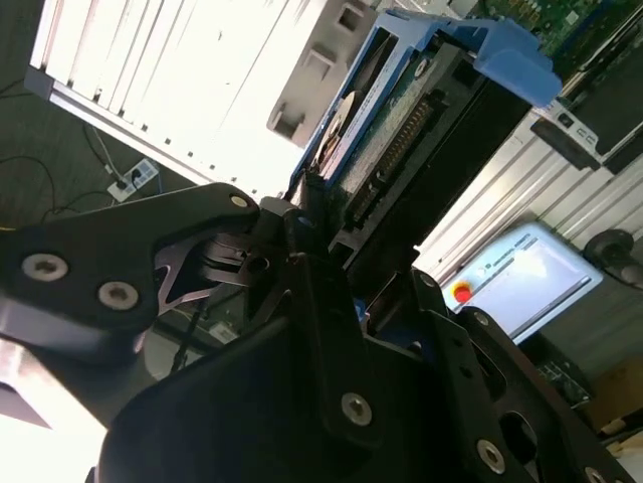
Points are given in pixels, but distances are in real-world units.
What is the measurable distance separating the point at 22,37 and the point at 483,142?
1712mm

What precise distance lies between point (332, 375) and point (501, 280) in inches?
28.67

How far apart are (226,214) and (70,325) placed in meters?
0.049

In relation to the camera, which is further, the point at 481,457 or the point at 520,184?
the point at 520,184

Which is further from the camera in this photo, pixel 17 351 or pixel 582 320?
pixel 582 320

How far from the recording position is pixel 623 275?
2.206 ft

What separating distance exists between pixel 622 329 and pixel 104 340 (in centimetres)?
248.7

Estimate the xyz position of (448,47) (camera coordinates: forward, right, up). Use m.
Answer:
(0.109, 0.035, 0.053)

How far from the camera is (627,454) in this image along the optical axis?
1940 millimetres

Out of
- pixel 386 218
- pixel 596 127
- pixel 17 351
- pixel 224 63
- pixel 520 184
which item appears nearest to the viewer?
pixel 17 351

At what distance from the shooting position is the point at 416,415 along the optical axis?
8.1cm

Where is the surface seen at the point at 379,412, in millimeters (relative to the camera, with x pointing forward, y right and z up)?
(69, 10, -30)

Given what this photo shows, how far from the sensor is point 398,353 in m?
0.095

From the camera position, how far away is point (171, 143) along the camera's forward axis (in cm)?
64.3

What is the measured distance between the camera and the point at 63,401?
0.065 meters

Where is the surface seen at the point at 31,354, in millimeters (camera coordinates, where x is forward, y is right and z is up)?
(65, -48, -19)

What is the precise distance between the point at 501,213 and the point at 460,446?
0.688m

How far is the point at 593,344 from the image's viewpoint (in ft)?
6.643

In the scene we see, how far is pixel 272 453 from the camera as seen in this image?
6.2 centimetres

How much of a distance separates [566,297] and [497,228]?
0.645 feet

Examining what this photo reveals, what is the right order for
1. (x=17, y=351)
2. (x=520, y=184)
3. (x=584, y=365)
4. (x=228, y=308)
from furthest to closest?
1. (x=584, y=365)
2. (x=228, y=308)
3. (x=520, y=184)
4. (x=17, y=351)

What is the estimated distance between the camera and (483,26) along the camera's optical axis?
106mm

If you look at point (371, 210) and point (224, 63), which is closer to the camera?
point (371, 210)
